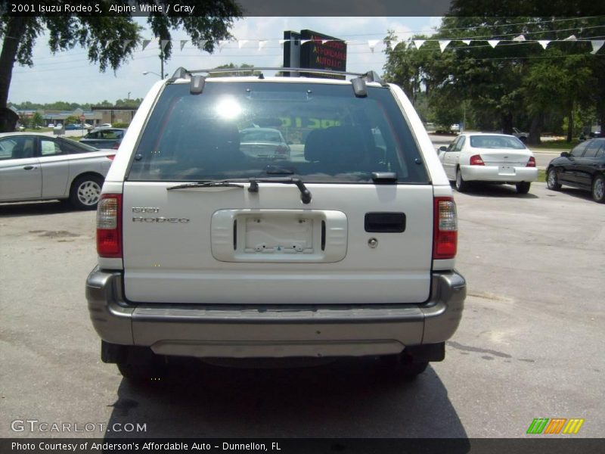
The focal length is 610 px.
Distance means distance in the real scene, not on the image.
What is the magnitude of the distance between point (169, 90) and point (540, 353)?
3335mm

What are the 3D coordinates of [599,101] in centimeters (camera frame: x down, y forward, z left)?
(-1029, 5019, -2440)

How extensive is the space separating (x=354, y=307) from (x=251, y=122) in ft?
4.14

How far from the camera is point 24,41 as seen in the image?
25.1 metres

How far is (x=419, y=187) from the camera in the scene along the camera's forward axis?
323cm

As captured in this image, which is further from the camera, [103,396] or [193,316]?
[103,396]

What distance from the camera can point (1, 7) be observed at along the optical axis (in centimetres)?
2248

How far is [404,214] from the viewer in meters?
3.19

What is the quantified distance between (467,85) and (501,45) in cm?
536

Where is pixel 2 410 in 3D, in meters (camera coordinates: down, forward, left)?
(1.08, 3.60, 1.77)

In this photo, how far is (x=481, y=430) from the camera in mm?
3465

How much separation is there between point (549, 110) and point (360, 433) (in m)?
51.5

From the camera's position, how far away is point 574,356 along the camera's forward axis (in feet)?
15.2

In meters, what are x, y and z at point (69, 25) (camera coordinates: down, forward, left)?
(-7.97, 24.16, 9.23)

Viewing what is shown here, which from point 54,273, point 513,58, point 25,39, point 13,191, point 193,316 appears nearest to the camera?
point 193,316

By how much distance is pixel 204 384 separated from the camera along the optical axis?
4078 mm

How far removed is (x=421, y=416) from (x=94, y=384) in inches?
82.7

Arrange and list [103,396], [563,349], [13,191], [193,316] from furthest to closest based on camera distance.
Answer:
[13,191] > [563,349] > [103,396] > [193,316]

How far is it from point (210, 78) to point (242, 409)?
79.9 inches

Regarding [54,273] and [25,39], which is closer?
[54,273]

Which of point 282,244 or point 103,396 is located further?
point 103,396

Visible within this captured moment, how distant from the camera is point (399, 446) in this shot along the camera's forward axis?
10.7 ft

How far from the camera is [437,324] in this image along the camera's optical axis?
10.3ft
